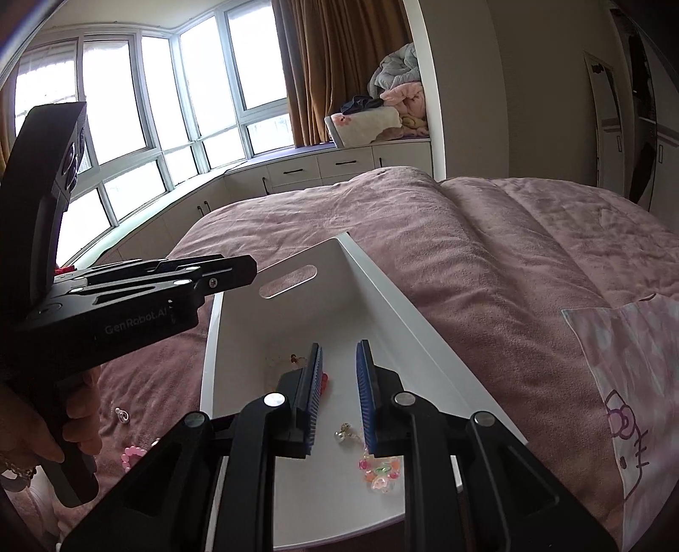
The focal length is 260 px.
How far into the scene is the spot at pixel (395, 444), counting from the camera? Approximately 6 centimeters
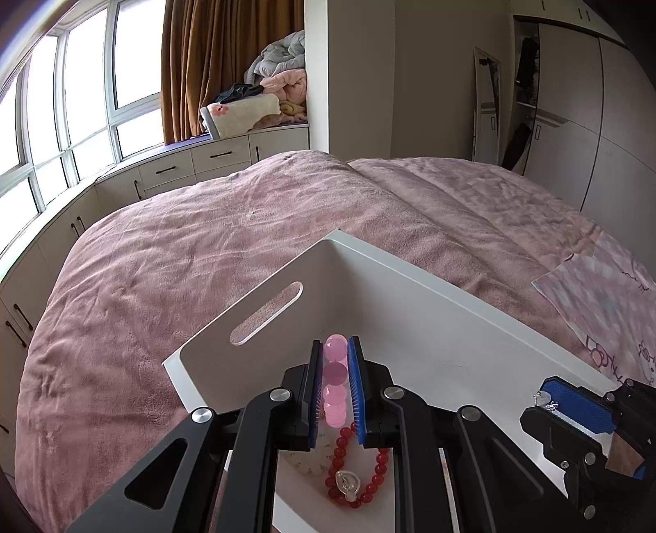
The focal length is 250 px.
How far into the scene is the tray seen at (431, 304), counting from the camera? Approximately 17 centimeters
